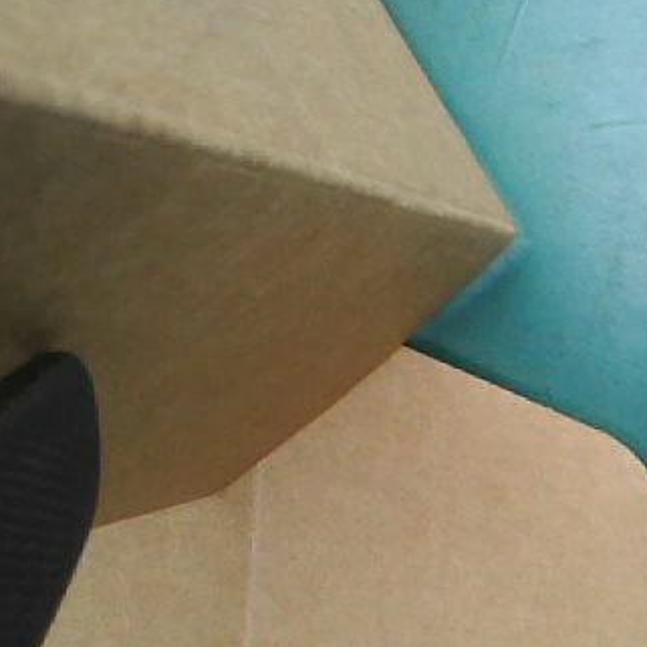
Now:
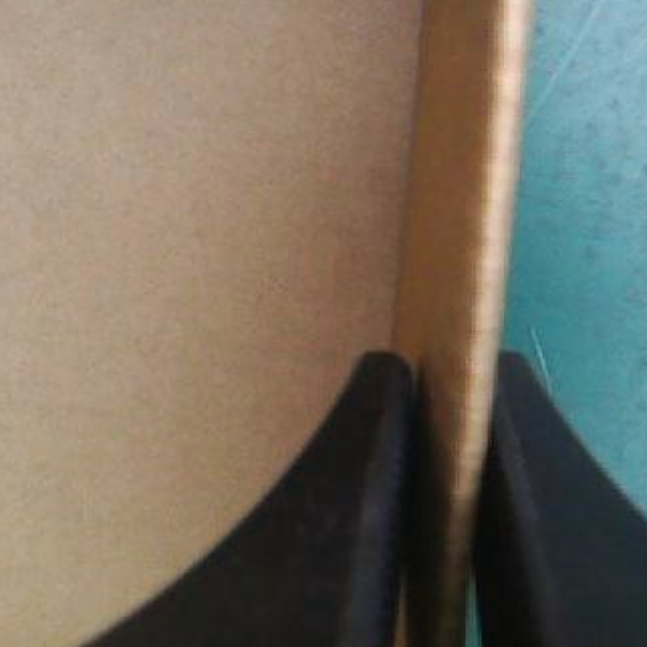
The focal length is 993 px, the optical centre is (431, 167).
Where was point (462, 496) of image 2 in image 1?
moved
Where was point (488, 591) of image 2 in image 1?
on the gripper
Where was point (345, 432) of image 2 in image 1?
on the gripper
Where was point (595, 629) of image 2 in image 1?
on the gripper
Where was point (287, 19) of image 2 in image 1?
out of view
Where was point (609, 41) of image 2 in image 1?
out of view
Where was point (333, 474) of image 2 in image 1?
on the gripper
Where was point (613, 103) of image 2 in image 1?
out of view
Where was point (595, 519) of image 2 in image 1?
on the gripper
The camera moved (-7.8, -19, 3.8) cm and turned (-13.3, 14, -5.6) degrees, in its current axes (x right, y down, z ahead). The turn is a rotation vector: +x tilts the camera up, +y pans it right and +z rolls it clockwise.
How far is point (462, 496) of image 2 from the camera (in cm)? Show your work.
Same point in image 1: it moved, so can't triangulate
Depth by eye ≈ 9.8 cm
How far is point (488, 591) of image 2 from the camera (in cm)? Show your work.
Same point in image 1: it moves with the camera, so can't triangulate
Depth by eye ≈ 9.7 cm
